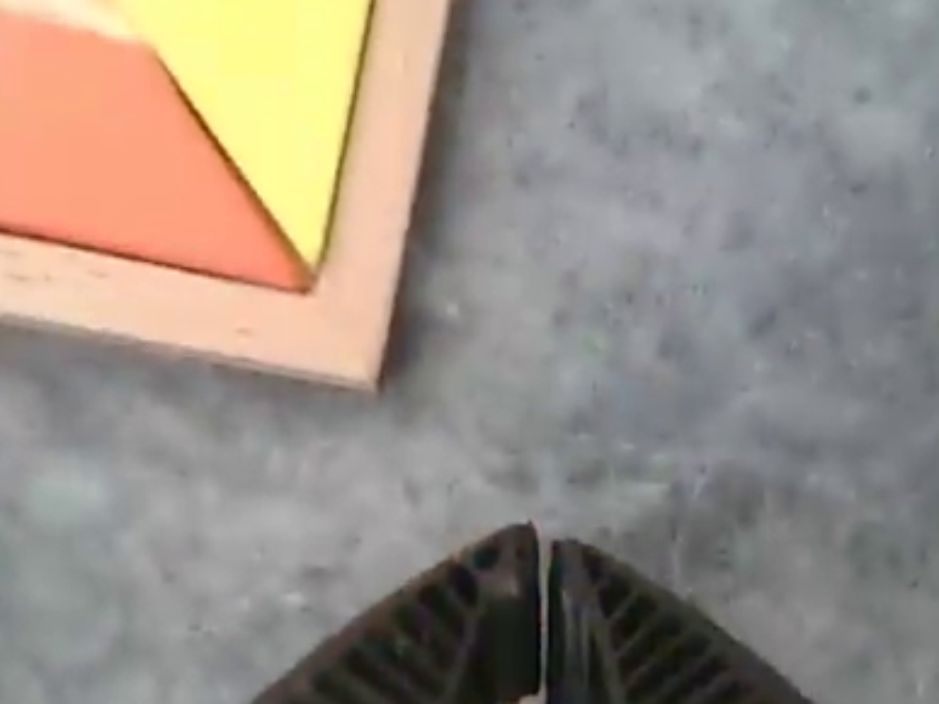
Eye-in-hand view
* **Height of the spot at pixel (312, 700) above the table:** 3.9 centimetres
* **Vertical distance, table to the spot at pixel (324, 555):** 0.0 centimetres
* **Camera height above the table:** 14.1 centimetres
